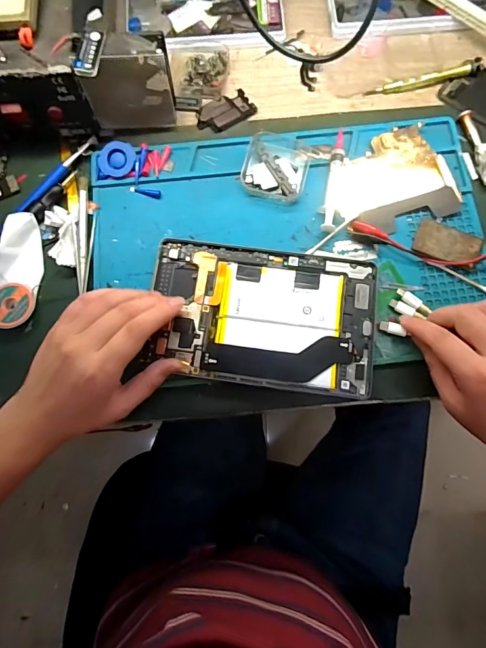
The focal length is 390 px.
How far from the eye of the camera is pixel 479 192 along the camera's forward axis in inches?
15.73

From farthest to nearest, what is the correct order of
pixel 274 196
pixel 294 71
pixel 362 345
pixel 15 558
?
pixel 15 558, pixel 294 71, pixel 274 196, pixel 362 345

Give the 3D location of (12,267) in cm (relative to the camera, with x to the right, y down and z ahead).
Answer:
(-22.6, -5.6, 38.7)

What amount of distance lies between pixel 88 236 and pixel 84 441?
2.840ft

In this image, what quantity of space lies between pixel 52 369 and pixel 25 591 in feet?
3.399

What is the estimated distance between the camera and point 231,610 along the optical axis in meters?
0.373

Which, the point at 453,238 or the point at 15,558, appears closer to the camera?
the point at 453,238

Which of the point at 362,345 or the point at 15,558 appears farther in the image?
the point at 15,558

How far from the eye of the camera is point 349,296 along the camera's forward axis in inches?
14.45

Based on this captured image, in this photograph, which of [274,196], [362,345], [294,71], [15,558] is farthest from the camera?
[15,558]

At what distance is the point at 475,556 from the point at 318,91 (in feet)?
3.733

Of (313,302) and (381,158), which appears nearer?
(313,302)

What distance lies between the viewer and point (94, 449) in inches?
43.66

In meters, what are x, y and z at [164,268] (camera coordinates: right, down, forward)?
(-0.075, -0.053, 0.379)

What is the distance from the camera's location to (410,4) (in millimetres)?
460

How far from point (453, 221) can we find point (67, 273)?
0.378 meters

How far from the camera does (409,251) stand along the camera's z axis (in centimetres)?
38.3

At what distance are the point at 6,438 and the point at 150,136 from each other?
1.044 ft

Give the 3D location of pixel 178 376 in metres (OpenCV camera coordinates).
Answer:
(-0.057, 0.046, 0.349)

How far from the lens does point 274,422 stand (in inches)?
45.09

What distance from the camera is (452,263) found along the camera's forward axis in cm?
37.7

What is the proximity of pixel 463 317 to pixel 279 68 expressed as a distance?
0.339 m

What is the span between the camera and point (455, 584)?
101.1 centimetres
